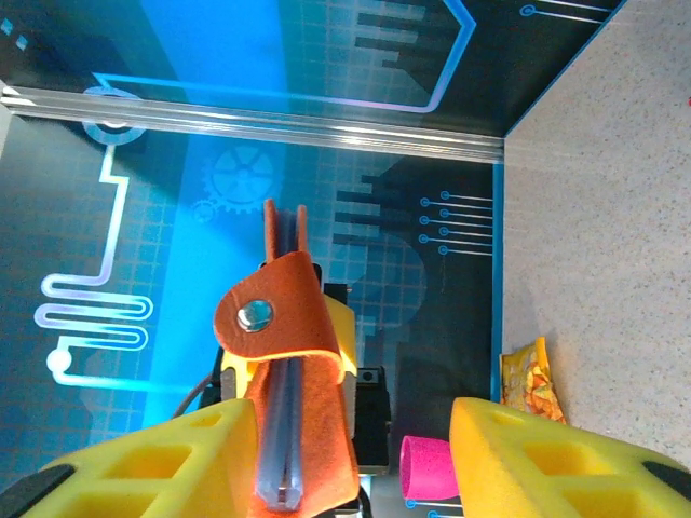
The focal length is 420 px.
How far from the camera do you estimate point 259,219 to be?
794 millimetres

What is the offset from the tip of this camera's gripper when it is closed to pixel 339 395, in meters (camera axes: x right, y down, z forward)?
(-0.004, 0.004, 0.030)

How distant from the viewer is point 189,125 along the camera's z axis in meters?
0.81

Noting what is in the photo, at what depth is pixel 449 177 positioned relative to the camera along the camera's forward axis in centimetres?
83.3

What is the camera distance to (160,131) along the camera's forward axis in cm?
81.5

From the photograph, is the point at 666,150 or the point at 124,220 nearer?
the point at 666,150

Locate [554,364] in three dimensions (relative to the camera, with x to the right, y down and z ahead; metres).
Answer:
(0.267, 0.130, 0.541)

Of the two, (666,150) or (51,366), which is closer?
(666,150)

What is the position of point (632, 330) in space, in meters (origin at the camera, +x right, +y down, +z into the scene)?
(0.279, 0.066, 0.409)

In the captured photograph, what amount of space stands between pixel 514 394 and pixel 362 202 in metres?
0.43

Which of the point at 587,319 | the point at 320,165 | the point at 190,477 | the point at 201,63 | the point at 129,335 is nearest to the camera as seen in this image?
the point at 190,477

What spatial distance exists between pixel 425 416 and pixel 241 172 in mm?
565

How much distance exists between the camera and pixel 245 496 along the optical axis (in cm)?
8.6

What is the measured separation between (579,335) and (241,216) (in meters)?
0.58

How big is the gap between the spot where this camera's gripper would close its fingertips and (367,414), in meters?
0.14

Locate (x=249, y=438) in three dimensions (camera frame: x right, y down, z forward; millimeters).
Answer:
(-20, 37, 89)

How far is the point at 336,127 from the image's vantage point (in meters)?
0.81

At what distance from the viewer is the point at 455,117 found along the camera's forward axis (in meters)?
0.76

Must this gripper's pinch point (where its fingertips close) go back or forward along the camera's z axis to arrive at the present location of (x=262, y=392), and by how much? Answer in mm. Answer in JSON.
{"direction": "forward", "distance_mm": 26}

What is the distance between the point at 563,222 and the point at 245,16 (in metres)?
0.51

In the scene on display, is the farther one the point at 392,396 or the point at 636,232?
the point at 392,396

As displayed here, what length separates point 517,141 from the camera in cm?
72.1

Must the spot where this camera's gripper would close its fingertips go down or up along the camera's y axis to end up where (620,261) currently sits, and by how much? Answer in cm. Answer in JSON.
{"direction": "up", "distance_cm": 3.6}

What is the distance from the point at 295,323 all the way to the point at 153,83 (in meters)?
0.78

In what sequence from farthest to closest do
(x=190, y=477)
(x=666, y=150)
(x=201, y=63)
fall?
(x=201, y=63) → (x=666, y=150) → (x=190, y=477)

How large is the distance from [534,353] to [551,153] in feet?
0.93

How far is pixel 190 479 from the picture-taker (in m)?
0.06
